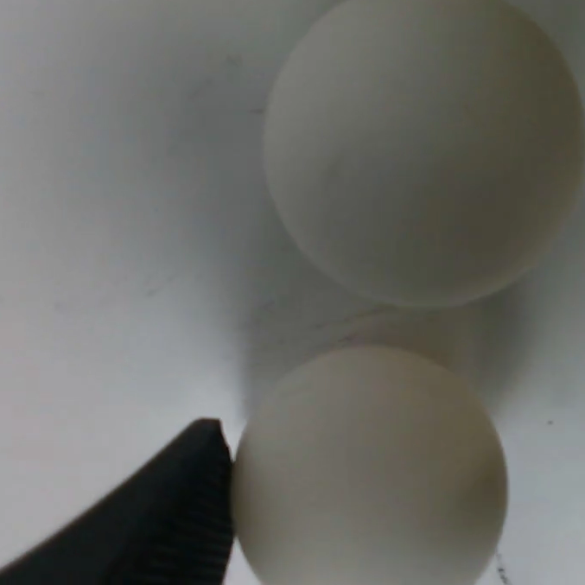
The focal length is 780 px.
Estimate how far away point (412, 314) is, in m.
0.128
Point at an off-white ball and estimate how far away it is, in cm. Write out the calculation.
Position in the image: (369, 473)
Opposite edges: (235, 464), (505, 464)
Span in the image = 505 - 235 = 270 px
Actual span ≈ 3.8 cm
Depth = focal length * actual span / span in the image = 780 * 3.8 / 270 = 11.0 cm
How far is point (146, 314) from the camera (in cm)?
12.9
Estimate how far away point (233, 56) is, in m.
0.116
